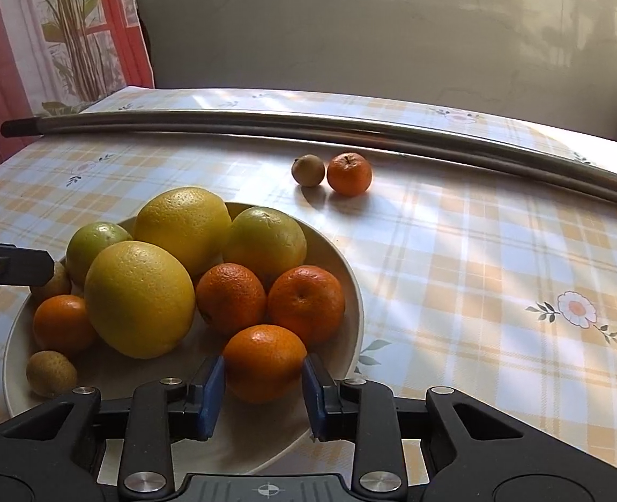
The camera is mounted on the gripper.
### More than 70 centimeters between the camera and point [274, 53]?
Yes

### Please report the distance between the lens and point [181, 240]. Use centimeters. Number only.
21.5

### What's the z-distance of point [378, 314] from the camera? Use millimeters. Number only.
228

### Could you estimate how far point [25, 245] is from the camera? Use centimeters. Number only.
29.2

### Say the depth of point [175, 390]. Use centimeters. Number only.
9.3

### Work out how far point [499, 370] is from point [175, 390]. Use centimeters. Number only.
17.4

